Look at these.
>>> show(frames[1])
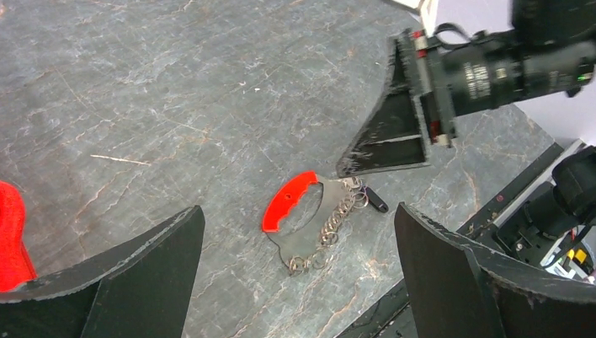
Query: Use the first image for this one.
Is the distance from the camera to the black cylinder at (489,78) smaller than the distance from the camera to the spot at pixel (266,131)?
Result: yep
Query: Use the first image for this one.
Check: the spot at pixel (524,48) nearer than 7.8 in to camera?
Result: nope
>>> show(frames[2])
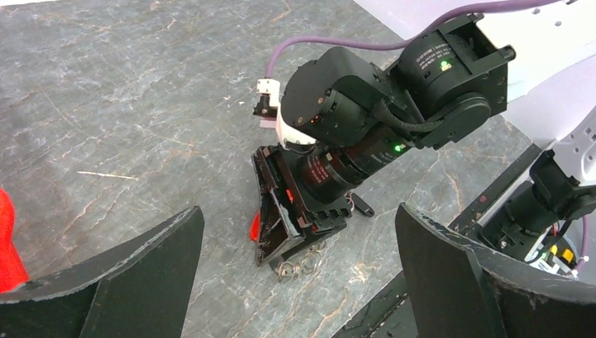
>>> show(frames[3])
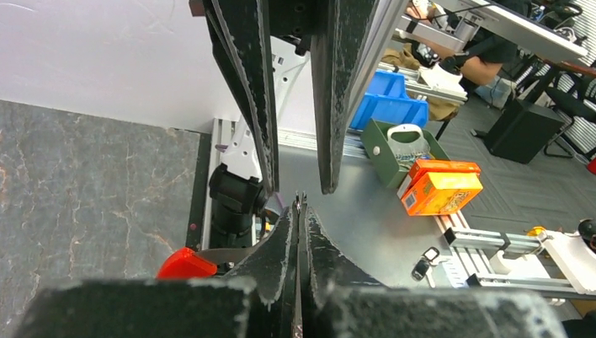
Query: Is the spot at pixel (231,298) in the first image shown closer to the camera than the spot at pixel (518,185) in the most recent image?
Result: yep
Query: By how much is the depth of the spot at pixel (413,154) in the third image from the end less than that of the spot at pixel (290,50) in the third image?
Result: 5.4 in
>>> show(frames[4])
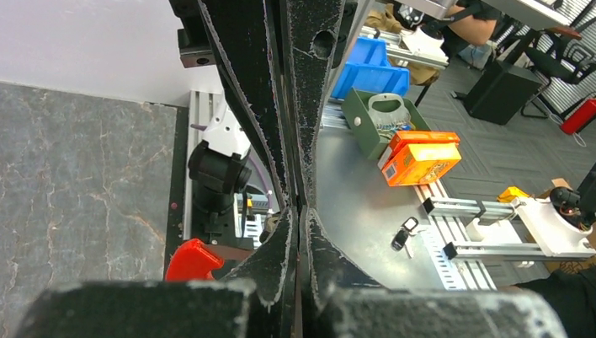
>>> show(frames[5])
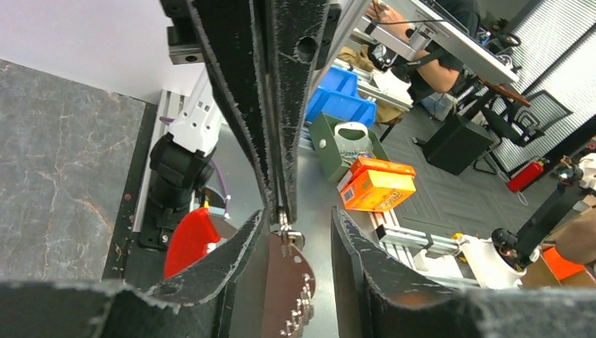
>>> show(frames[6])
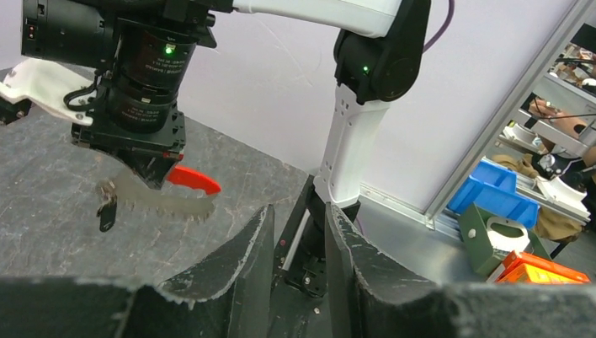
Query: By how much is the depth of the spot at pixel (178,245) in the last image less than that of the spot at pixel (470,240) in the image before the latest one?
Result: 12.0 in
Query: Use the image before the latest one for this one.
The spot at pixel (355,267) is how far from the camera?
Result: ~3.3 in
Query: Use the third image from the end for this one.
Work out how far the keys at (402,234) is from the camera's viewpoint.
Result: ~27.9 in
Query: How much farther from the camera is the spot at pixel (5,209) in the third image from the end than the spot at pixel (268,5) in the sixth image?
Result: 8.1 in
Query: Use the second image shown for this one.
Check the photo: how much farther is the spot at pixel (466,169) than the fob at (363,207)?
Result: ~4.7 in
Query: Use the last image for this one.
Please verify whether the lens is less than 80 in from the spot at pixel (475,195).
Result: yep
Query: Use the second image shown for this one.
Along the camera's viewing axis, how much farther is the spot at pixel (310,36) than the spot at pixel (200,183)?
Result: ~10.3 in
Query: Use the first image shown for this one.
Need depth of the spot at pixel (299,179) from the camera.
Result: ~19.5 in
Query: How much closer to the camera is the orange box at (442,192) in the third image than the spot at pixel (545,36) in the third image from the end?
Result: 106.6 in
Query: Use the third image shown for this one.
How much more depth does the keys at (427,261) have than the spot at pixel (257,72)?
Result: ~22.4 in
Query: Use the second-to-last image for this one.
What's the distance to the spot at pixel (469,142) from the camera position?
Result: ~119.6 in
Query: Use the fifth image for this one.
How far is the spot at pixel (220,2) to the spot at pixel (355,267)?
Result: ~3.5 in
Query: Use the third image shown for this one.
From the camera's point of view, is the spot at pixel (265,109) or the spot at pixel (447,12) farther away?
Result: the spot at pixel (447,12)
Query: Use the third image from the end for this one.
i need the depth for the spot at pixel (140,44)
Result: ~27.9 in
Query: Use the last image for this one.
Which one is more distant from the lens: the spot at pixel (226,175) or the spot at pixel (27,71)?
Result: the spot at pixel (226,175)
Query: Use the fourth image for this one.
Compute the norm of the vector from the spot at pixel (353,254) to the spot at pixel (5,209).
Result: ~21.2 in
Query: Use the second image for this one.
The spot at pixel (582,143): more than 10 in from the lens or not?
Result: yep
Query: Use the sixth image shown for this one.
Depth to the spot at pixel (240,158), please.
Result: ~33.3 in
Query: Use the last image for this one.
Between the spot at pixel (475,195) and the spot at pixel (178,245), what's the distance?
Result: ~28.8 in
